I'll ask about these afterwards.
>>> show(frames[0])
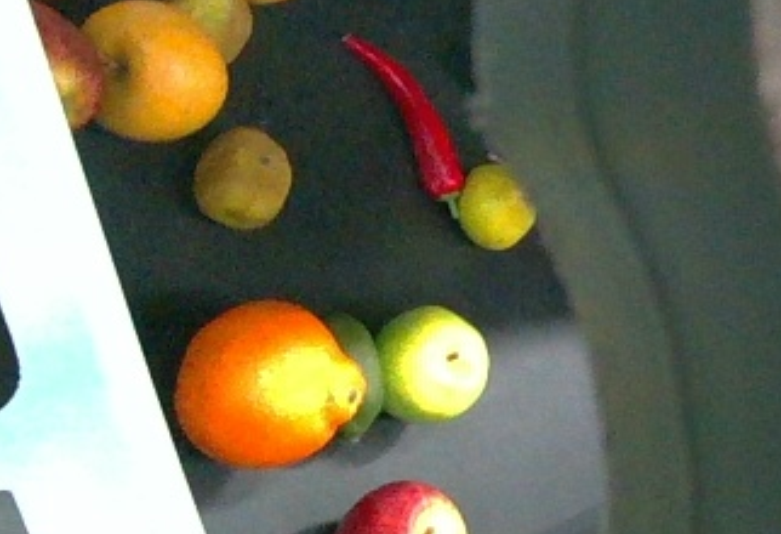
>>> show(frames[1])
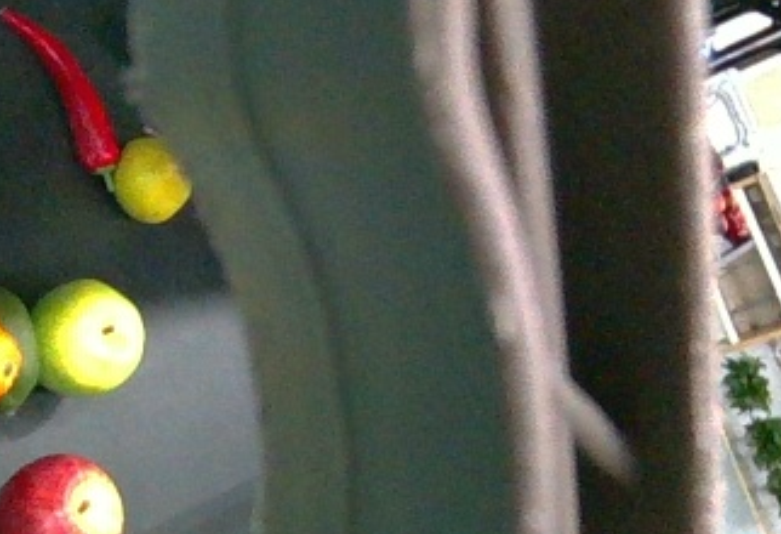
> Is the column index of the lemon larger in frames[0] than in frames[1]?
Yes.
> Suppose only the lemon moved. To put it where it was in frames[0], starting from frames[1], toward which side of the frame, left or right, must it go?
Right.
